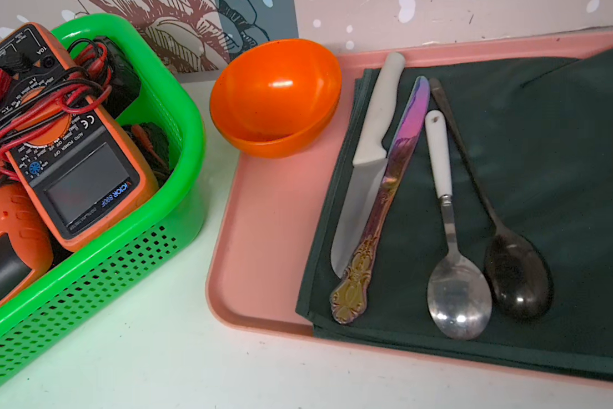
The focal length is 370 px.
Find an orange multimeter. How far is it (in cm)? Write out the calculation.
Pixel: (81, 166)
Endpoints: (12, 164), (96, 105)
Size in the image = sqrt((96 - 12)**2 + (164 - 105)**2) = 103 px
True size ~ 7.4 cm
Distance = focal length * true size / size in the image = 370 * 7.4 / 103 = 26.6 cm
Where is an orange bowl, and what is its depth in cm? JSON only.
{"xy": [274, 99], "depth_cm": 34.8}
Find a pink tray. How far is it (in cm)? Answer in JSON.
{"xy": [277, 188], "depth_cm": 33.4}
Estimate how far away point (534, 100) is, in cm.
29.8
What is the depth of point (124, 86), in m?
0.328
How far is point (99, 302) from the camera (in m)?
0.306
